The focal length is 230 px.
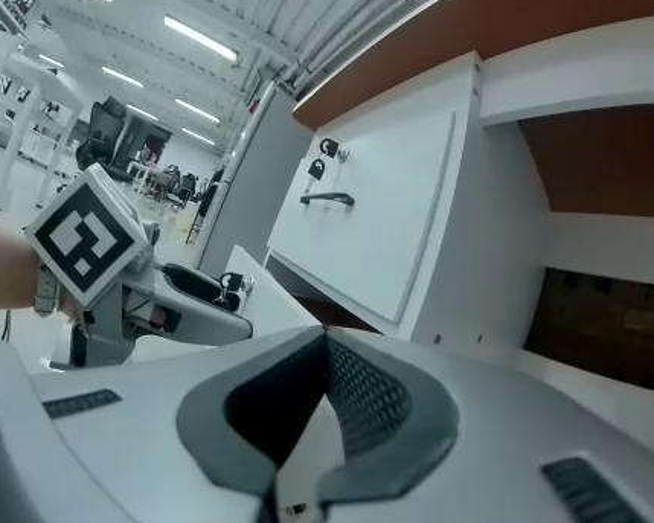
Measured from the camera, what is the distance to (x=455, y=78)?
0.154 metres

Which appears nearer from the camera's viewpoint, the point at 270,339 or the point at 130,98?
the point at 270,339

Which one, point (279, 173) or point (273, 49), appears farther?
point (273, 49)

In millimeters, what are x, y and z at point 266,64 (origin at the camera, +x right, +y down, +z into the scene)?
(-994, -3023, 2725)

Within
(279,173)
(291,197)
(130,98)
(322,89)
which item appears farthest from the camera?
(130,98)

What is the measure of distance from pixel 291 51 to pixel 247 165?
7.730 ft

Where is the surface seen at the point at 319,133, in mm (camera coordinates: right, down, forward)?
(-16, -245, 397)

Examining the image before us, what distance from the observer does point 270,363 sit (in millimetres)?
81

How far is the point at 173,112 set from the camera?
3.360 m

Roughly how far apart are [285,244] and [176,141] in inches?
188.31

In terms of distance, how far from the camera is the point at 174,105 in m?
3.306

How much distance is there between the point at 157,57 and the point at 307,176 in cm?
508.4

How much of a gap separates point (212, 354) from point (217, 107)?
4909 millimetres

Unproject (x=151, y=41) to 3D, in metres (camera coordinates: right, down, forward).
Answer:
(-3.261, -3.740, 2.350)

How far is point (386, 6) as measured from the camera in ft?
3.824

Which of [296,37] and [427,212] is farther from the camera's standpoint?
[296,37]

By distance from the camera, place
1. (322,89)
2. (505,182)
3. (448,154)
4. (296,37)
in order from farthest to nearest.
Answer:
(296,37) > (322,89) > (505,182) > (448,154)

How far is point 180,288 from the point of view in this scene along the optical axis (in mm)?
219

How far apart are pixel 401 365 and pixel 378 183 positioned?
0.170 metres

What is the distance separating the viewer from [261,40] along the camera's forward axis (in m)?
2.116

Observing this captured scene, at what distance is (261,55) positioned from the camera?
2.509 m

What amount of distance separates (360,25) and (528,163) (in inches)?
92.20

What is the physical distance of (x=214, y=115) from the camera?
353.7 cm
